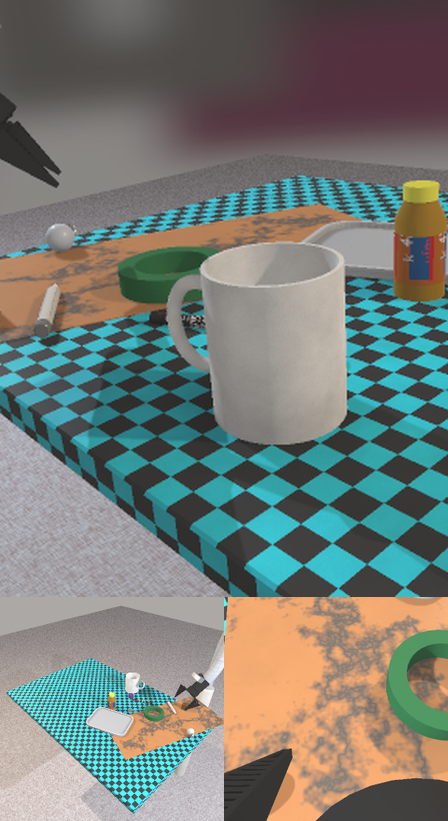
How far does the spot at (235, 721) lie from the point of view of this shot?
28.2 cm.
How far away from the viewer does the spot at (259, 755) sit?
26.6 cm.
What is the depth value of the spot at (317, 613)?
33.4 cm.
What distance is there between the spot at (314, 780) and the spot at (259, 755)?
5.4 cm.
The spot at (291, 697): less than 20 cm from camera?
No.
